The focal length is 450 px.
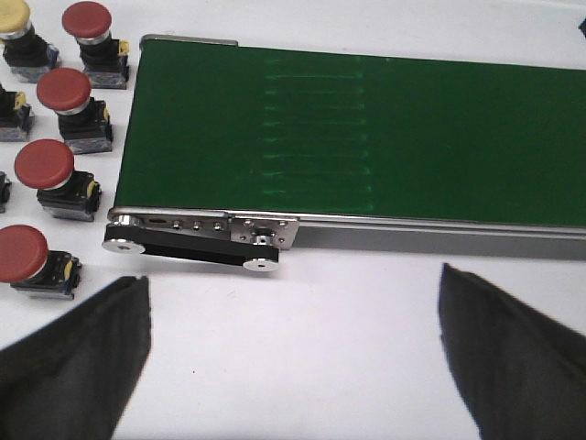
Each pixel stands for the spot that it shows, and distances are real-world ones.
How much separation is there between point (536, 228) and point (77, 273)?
347mm

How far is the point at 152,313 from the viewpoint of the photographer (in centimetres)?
34.8

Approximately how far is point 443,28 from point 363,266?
29.3 centimetres

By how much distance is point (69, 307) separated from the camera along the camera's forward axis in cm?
34.8

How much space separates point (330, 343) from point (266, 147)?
160 millimetres

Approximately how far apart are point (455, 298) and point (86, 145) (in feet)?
1.18

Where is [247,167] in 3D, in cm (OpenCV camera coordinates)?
(-3.4, -2.4, 32.9)

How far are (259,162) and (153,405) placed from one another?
189 mm

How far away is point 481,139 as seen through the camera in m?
0.36

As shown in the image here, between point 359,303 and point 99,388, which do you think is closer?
point 99,388

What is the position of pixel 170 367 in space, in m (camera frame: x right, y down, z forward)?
(-0.091, 0.124, 0.334)

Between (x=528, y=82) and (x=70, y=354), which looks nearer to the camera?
(x=70, y=354)

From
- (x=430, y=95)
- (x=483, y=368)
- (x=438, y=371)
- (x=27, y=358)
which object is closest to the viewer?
(x=27, y=358)

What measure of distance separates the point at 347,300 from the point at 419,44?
0.29m

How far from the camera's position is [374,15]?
1.638 ft

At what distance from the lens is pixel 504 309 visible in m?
0.09

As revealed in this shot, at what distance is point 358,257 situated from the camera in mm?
382

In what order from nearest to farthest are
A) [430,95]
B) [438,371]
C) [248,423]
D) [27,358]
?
1. [27,358]
2. [248,423]
3. [438,371]
4. [430,95]

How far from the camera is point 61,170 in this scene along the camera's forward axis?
309 mm

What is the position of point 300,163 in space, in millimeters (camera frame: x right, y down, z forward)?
(5, -27, 335)

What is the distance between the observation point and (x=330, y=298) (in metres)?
0.37

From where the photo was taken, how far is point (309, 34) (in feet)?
1.57

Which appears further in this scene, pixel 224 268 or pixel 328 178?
pixel 224 268
